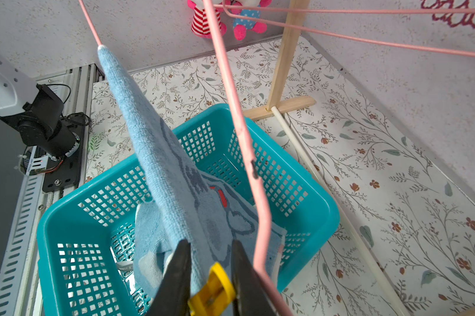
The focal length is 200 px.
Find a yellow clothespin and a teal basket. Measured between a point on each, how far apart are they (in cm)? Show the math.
Yellow clothespin: at (215, 296), depth: about 7.1 cm
Teal basket: at (86, 227), depth: about 32.3 cm
Gap across the image: about 22.1 cm
Depth gap = 32.3 - 7.1 = 25.2 cm
Straight-line distance = sqrt(gap across the image^2 + depth gap^2) = sqrt(22.1^2 + 25.2^2) = 33.5 cm
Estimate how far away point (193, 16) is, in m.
0.59
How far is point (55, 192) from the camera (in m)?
0.41
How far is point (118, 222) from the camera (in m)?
0.37
